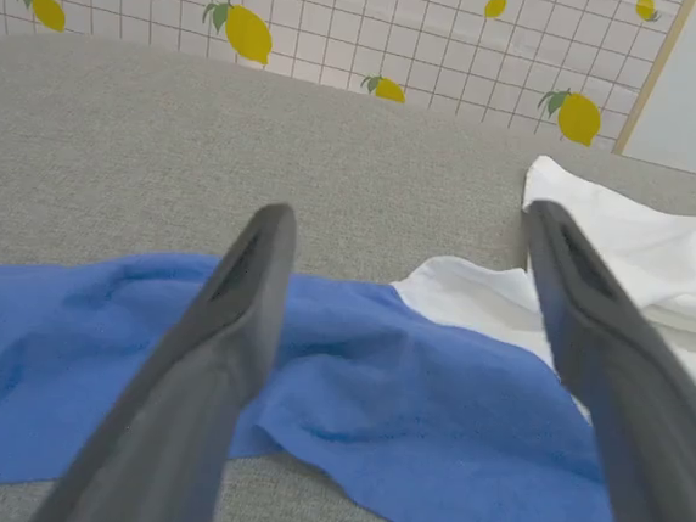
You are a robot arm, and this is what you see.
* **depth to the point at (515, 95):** 0.99 meters.
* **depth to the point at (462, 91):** 1.00 meters.
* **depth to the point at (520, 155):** 0.46 meters.
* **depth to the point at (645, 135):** 1.16 meters.
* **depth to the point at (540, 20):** 0.90 meters.
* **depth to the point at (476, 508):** 0.23 meters.
